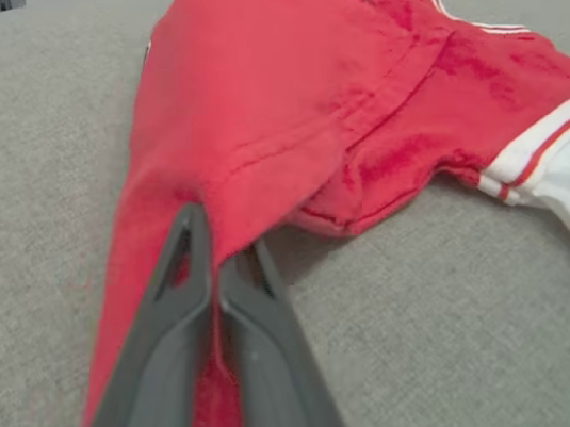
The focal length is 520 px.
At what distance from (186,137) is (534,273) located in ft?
0.512

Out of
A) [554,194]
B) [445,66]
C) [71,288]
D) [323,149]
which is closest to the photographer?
[323,149]

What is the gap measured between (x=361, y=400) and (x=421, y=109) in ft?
0.490

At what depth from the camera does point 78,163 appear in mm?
204

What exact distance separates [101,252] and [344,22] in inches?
7.06

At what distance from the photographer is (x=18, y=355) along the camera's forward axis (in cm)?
14.9

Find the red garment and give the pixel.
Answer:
(278, 72)

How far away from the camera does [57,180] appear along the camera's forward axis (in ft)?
0.644

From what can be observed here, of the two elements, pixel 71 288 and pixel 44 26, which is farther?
pixel 44 26

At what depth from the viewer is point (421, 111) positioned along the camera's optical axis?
26.0 centimetres

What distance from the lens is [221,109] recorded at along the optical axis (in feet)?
0.455

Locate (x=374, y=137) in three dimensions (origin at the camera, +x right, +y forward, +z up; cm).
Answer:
(3.9, 23.5, 3.4)

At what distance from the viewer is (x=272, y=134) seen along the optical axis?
13.7 centimetres

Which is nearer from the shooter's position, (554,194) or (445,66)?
(554,194)

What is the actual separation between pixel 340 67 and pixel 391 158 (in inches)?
2.07

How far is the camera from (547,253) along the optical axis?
0.229 meters

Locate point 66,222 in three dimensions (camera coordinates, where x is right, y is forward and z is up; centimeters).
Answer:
(-7.9, 18.3, -0.3)

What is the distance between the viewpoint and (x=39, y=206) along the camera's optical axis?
7.30 inches
